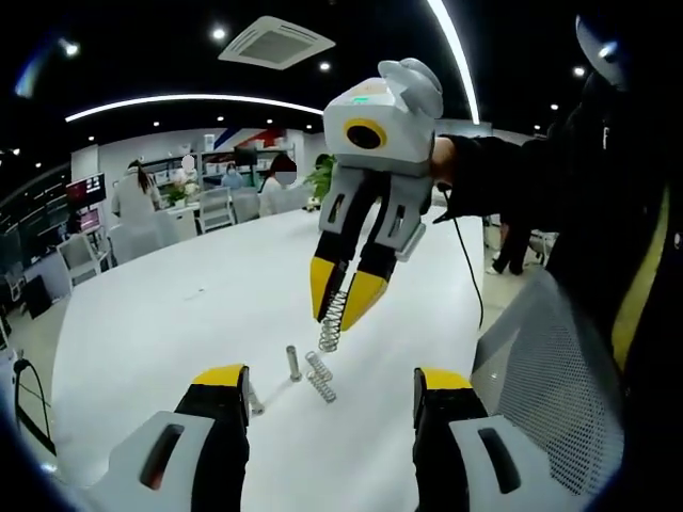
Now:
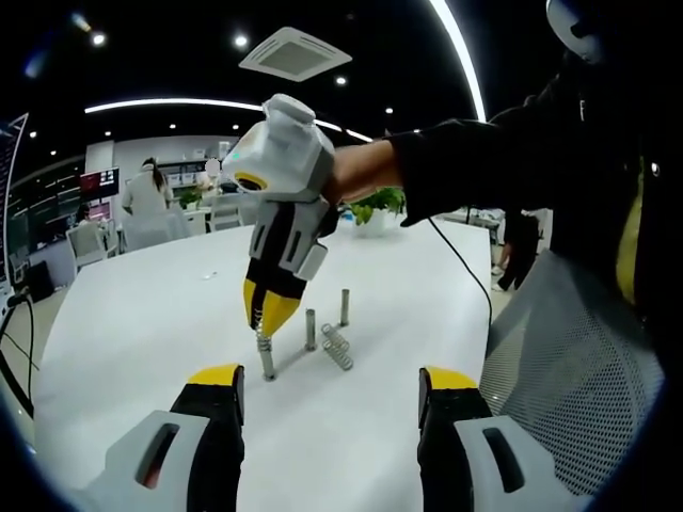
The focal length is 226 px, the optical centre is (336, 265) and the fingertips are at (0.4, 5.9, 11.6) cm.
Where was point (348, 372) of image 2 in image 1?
[332, 403]
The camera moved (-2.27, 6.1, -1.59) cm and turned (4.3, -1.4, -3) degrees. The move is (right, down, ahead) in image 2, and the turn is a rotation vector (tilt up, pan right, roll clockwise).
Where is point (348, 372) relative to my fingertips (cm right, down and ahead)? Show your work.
In image 1: (332, 403)
Lens distortion: too large to triangulate
Depth ≈ 24.6 cm
Right of the camera ≈ 1.4 cm
Down from the camera ≈ 12.6 cm
From the fingertips = (right, down, depth) − fingertips = (1.4, 12.6, 24.6) − (0.4, 5.9, 11.6) = (1.0, 6.7, 13.0) cm
Is that point where the fingertips would close? no
